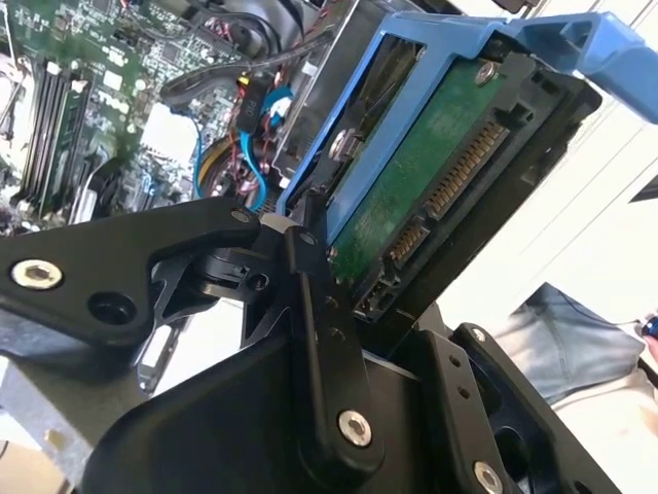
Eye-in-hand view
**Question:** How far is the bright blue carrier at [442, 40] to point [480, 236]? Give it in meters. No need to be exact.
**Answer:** 0.06 meters

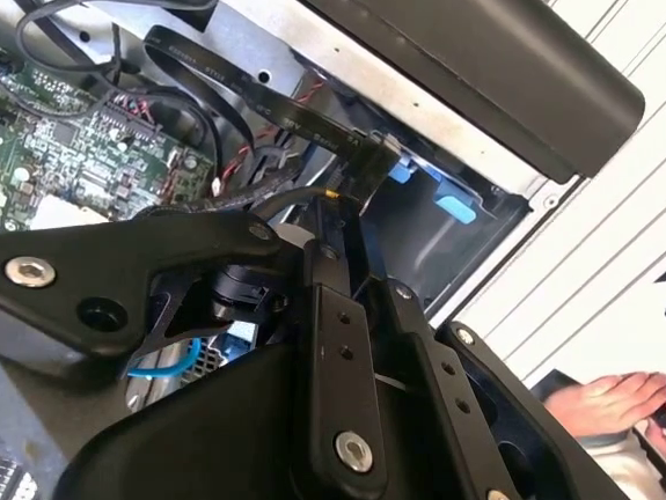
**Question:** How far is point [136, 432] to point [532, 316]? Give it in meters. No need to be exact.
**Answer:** 0.42 meters

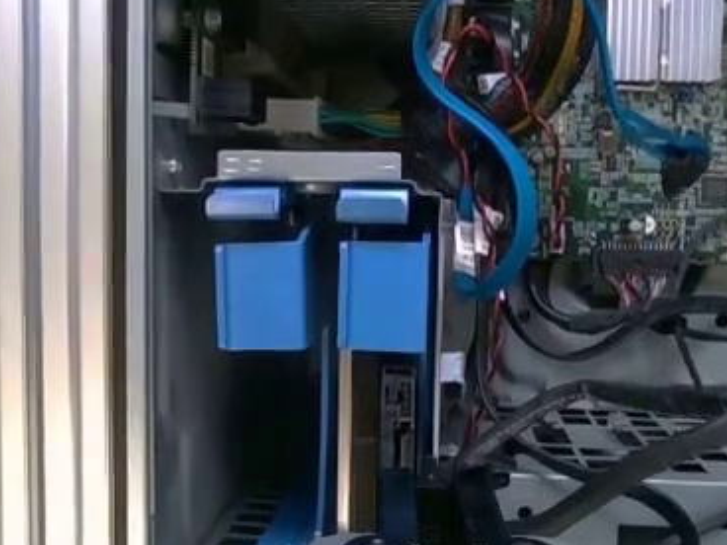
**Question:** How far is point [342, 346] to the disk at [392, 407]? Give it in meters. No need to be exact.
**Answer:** 0.02 meters

